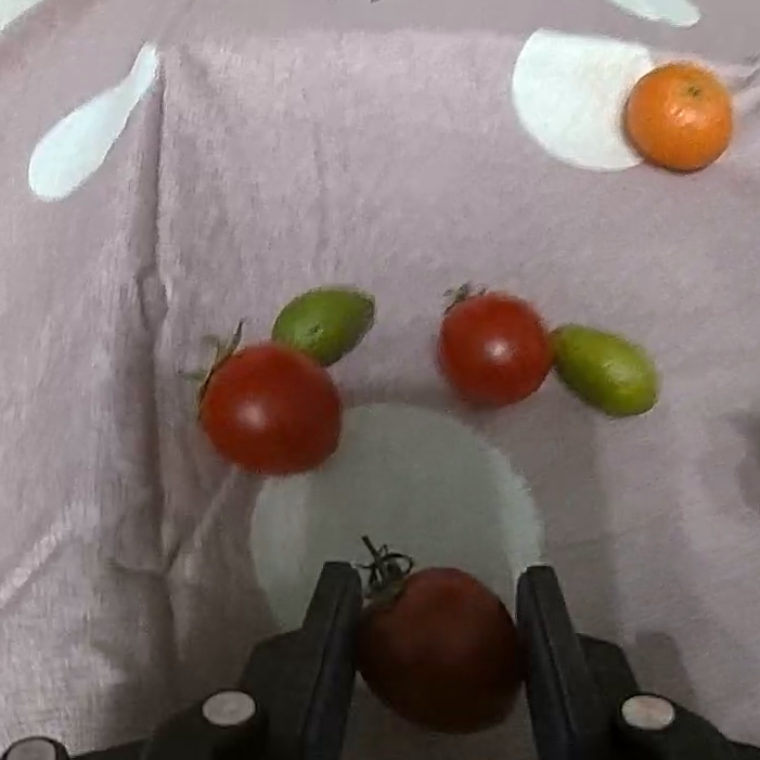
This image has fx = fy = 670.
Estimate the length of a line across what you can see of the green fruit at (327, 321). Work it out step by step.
Real size ≈ 2.2 cm
Endpoints: (289, 301), (362, 339)
Size in pixels = √((362 - 289)² + (339 - 301)²) = 82 px
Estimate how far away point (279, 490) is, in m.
0.151
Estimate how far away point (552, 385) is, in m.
0.179
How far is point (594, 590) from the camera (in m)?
0.151
